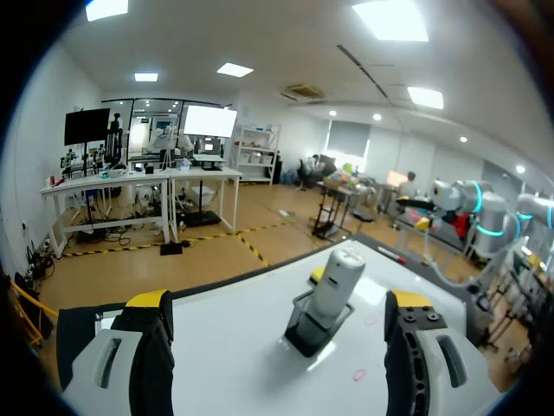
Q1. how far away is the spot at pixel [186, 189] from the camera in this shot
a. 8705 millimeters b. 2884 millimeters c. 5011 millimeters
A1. b. 2884 millimeters

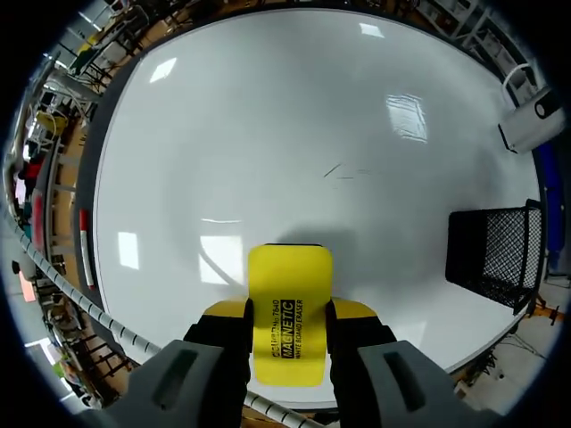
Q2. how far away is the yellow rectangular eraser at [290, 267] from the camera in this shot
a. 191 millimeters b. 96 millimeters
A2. b. 96 millimeters

